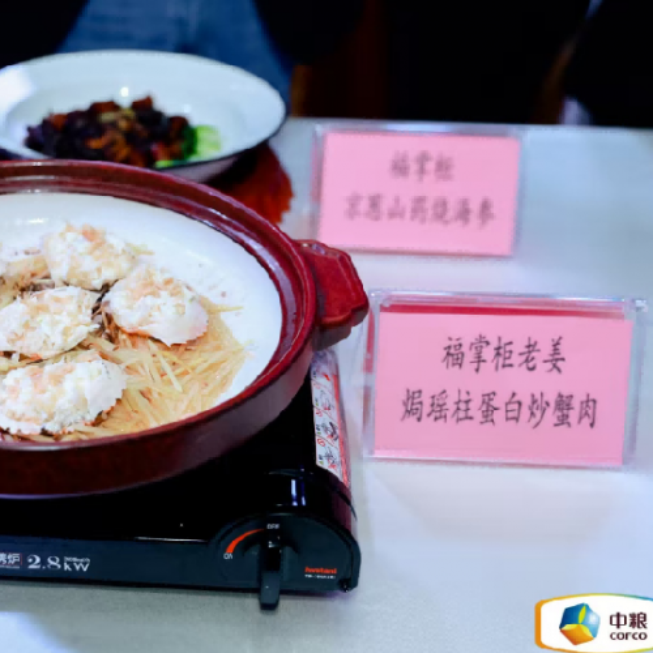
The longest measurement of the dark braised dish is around 16 cm.
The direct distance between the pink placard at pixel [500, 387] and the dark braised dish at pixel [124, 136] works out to 43 cm.
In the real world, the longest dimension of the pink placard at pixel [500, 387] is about 17 cm.
